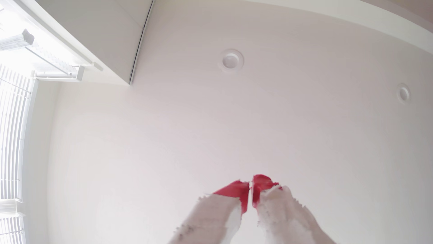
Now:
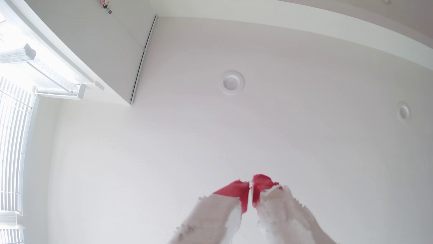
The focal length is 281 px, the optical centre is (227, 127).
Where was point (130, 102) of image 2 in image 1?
[129, 82]
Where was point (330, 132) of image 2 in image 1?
[330, 111]
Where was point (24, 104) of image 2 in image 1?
[22, 89]
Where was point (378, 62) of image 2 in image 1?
[378, 43]
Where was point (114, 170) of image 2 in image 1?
[113, 150]
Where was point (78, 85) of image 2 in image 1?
[77, 67]
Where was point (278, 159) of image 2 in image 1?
[278, 138]
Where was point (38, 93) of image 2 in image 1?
[37, 78]
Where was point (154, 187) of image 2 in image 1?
[153, 167]
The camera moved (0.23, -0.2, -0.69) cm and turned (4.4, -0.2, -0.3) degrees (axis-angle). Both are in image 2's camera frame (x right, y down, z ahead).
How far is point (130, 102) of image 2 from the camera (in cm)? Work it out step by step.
In image 1: (129, 82)
Lens distortion: too large to triangulate
Depth by eye ≈ 156.0 cm
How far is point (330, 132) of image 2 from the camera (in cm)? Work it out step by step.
In image 1: (330, 111)
Lens distortion: too large to triangulate
Depth by eye ≈ 147.4 cm
